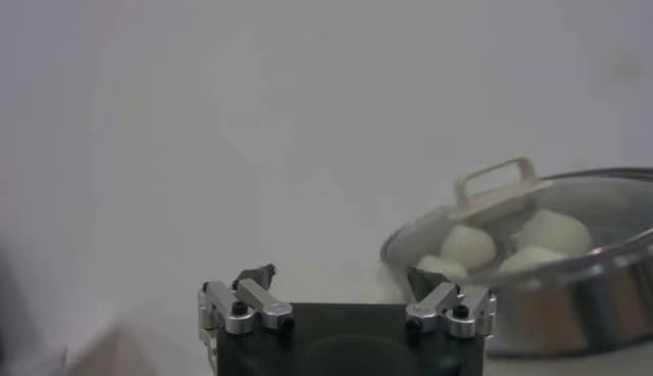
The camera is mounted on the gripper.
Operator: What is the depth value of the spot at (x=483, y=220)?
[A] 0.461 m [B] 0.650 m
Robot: A
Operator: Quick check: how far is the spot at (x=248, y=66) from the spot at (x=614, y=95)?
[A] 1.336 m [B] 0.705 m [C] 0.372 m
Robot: B
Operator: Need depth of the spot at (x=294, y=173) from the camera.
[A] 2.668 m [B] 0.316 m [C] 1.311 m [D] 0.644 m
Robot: D
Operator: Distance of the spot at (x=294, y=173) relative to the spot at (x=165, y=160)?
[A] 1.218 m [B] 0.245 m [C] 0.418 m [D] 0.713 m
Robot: B
